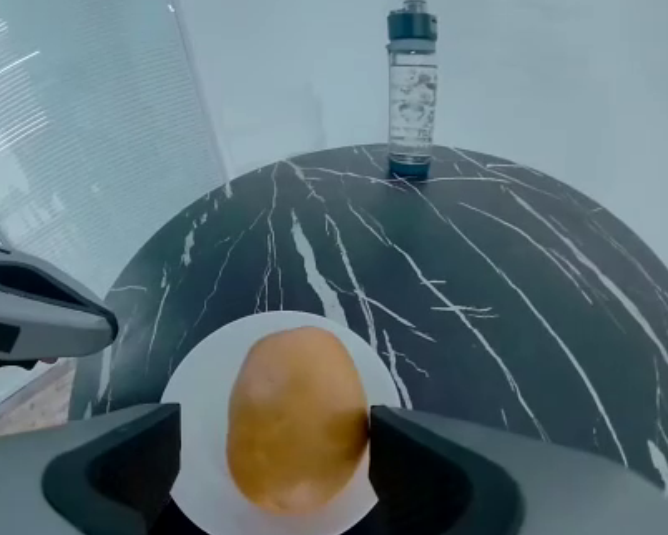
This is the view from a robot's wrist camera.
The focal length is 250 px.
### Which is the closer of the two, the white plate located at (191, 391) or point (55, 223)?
The closer one is the white plate located at (191, 391).

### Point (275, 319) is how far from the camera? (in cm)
Depth: 18.9 centimeters.

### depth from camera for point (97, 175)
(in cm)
Point (97, 175) sits about 73.8 centimeters away.

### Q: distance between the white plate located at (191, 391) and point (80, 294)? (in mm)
Somewhere around 101 millimeters.

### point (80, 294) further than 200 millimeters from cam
No

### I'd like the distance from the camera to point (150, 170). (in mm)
I'd estimate 909 millimeters.

